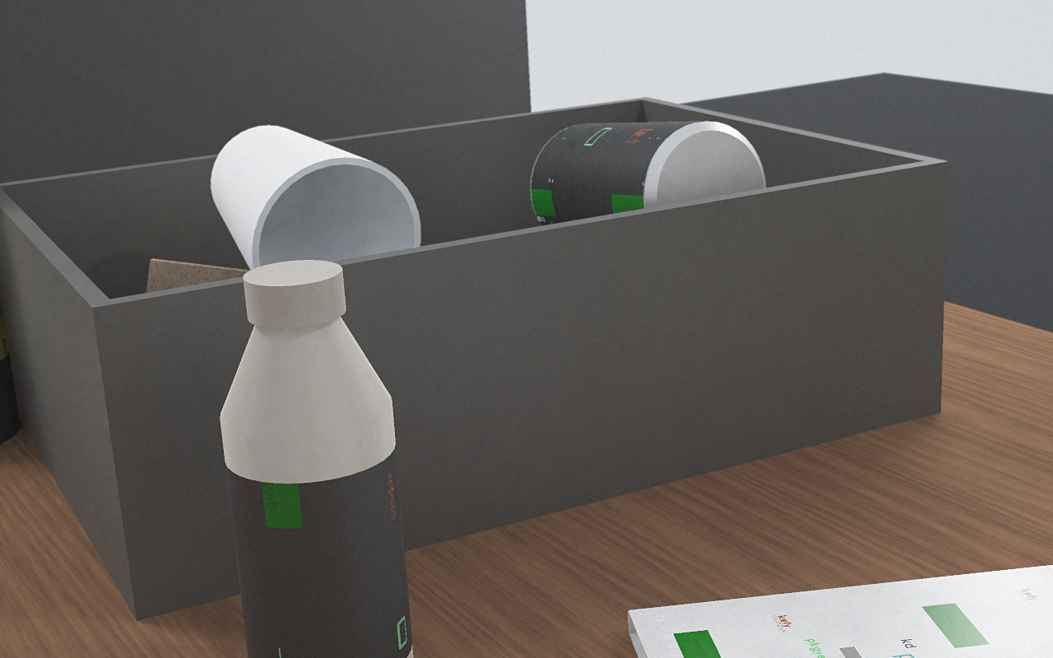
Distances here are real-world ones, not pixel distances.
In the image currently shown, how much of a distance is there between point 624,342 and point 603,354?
1.1cm

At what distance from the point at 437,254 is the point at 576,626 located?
5.85 inches

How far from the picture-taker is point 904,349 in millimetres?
701

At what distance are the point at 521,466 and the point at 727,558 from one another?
9.2 cm

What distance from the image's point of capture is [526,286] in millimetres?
603

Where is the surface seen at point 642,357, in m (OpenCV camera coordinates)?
(0.048, 0.012, 0.636)

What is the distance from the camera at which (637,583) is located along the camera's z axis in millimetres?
570

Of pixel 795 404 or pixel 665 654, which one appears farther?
pixel 795 404

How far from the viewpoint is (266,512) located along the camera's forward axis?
46.2cm

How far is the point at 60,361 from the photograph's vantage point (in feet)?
2.022

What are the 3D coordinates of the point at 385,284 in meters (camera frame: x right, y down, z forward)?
(-0.053, -0.017, 0.575)

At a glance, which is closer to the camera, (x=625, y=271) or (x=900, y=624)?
(x=900, y=624)

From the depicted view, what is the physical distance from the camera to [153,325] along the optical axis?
0.538 meters

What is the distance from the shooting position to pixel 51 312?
614 mm

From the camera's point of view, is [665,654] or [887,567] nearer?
[665,654]

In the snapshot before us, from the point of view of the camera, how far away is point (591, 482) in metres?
0.640

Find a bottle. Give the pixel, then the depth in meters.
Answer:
(313, 478), 0.457 meters

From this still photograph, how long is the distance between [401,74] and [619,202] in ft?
1.798
